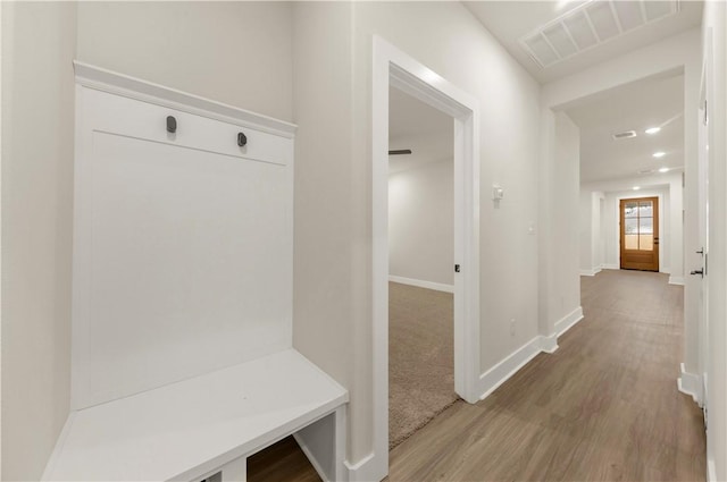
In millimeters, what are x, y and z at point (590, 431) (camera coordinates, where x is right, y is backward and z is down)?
(1324, -1608, 1115)

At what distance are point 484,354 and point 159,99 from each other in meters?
2.47

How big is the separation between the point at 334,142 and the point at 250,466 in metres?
1.71

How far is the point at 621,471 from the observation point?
1347 millimetres

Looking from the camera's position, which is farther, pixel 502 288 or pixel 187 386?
pixel 502 288

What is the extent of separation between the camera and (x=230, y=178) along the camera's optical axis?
1.48 m

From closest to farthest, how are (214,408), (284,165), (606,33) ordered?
(214,408)
(284,165)
(606,33)

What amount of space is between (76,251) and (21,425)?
649mm

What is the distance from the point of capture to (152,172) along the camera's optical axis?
1.26 metres

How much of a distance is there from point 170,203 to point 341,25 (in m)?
1.16

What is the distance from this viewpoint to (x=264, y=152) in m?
1.58

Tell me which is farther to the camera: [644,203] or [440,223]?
[644,203]

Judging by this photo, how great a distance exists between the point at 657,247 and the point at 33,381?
11.8m

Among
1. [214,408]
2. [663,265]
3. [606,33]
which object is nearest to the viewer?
[214,408]

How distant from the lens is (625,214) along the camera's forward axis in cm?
856

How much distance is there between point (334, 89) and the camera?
134 cm

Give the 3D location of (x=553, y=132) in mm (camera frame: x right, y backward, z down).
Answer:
(1901, -2750, -1090)

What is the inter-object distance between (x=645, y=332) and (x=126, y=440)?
4.62 metres

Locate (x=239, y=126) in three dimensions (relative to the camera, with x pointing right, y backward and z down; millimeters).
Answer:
(-678, -1500, -625)

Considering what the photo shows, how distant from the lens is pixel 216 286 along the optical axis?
4.75 feet

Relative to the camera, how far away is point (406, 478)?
4.38 feet

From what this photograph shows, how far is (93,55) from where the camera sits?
3.75ft

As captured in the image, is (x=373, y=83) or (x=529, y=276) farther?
(x=529, y=276)
